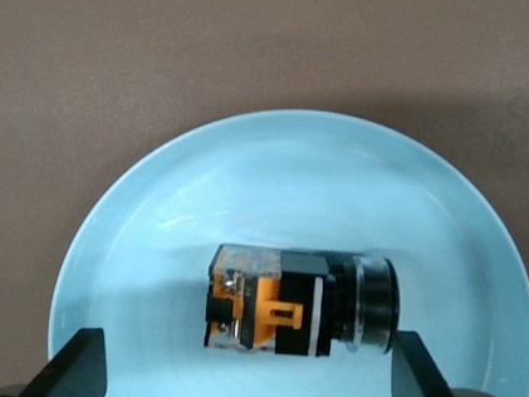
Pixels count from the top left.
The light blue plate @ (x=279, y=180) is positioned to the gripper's right.
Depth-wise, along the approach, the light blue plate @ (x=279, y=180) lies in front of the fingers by 3.1 cm.
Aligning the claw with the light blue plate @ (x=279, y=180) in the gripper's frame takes 1.0 cm to the right and 5.7 cm up.
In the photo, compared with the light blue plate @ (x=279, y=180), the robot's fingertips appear lower.
